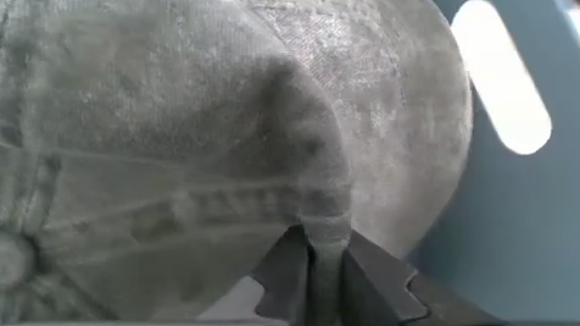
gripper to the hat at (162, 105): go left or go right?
Left
